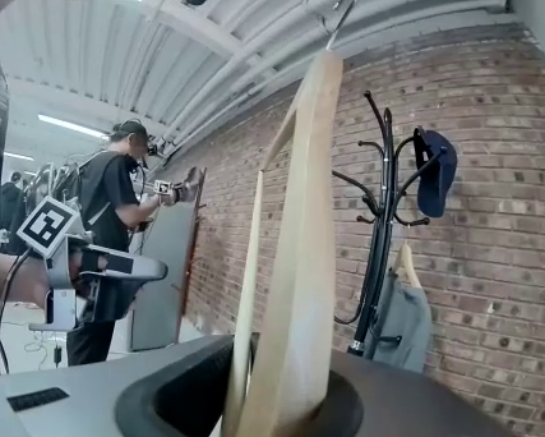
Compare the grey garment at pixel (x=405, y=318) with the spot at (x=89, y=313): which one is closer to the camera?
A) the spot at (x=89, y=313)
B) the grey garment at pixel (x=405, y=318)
A) the spot at (x=89, y=313)
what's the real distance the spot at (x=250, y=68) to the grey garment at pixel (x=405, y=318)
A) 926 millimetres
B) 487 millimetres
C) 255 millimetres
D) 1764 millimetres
D) 1764 millimetres
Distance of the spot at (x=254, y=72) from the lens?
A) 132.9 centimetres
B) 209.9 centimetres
A) 132.9 centimetres
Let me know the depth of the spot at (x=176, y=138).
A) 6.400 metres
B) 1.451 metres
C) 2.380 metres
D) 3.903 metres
C) 2.380 metres
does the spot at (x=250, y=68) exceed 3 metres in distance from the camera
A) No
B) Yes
A) No
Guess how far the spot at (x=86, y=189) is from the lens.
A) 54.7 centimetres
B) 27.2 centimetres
A) 54.7 centimetres
